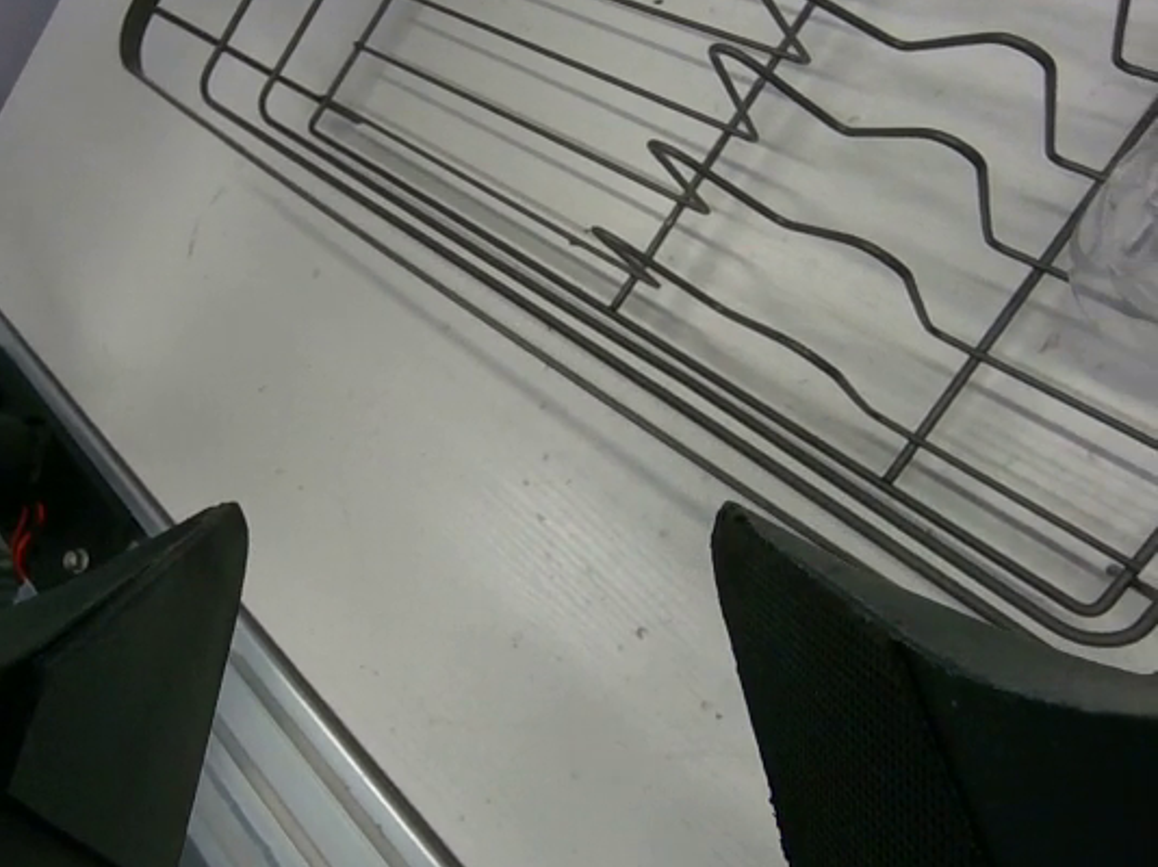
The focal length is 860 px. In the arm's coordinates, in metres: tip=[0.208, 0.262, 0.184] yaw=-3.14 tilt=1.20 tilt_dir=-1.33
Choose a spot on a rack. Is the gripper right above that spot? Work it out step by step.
Rack: at (610, 94)
Where the gripper would land: (732, 562)
Gap right in the image ~ -0.034 m
Gap up in the image ~ 0.188 m
Image right, in the arm's axes = (cos(yaw), sin(yaw)) = (cos(-3.14), sin(-3.14)) = (-1.000, -0.002)
Image up, in the arm's axes = (-sin(yaw), cos(yaw)) = (0.002, -1.000)
Move = gap right * image right + gap up * image up = -0.034 * (-1.000, -0.002) + 0.188 * (0.002, -1.000) = (0.034, -0.188) m
Target = tip + move = (0.208, 0.262) + (0.034, -0.188) = (0.242, 0.074) m
Length of the move = sqrt(0.034**2 + (-0.188)**2) = 0.191 m
Lined up (within 0.02 m)? 0.191 >= 0.02, so no
